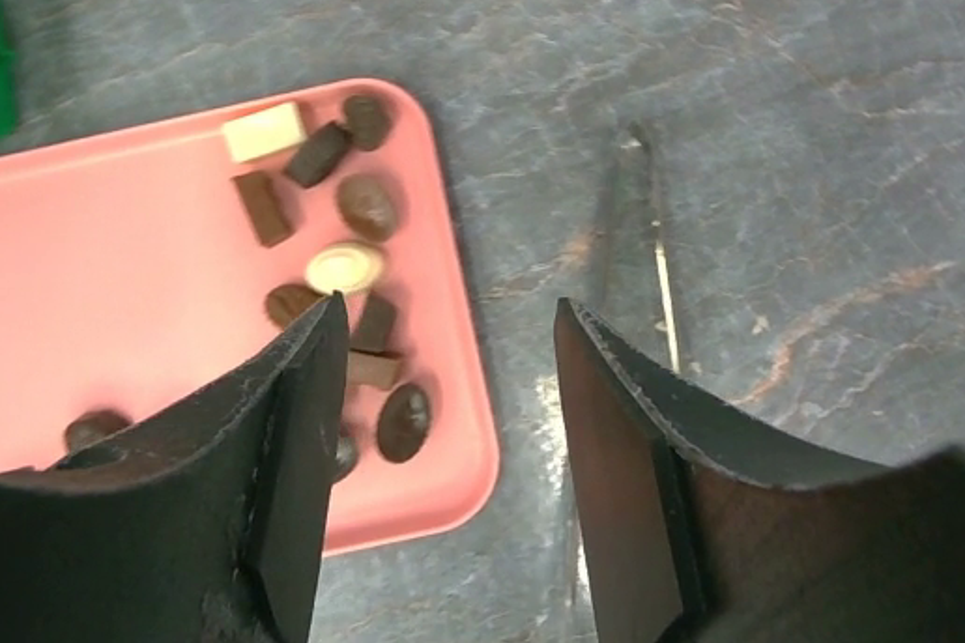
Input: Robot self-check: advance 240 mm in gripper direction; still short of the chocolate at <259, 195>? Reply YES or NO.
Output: NO
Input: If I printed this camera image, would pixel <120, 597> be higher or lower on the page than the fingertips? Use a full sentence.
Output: Pixel <120, 597> is lower in the camera image.
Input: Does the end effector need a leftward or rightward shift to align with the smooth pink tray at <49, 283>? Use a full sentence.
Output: To bring the tool in line with the smooth pink tray, nudge it left.
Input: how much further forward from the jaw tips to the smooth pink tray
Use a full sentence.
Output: Measured along the approach axis, the fingertips are short of the smooth pink tray by 131 mm.
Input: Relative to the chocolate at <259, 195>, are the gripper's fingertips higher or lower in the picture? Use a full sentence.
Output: In the picture, the gripper's fingertips appear lower than the chocolate at <259, 195>.
